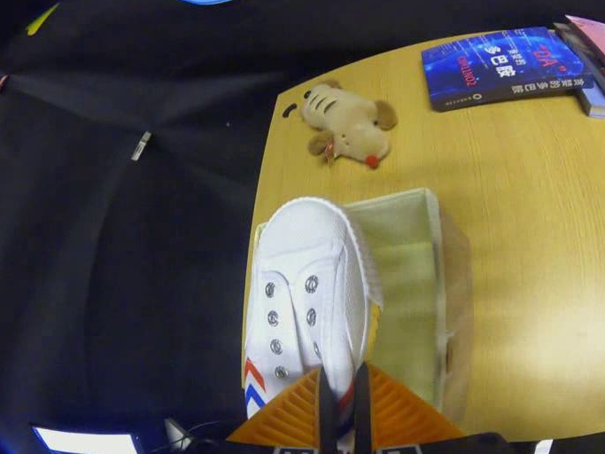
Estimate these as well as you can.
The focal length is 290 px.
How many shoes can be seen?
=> Just one
Figure out whether the plush toy near 350,124 or pixel 113,173 is nearer the camera.
=> the plush toy near 350,124
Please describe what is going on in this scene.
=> A gripper with orange fingers is holding a white shoe over an open, pale bin on a wooden table. A stuffed animal and some books lie farther back on the table. A dark cloth or surface fills the left side of the view.
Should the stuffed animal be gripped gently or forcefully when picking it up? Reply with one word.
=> Gently
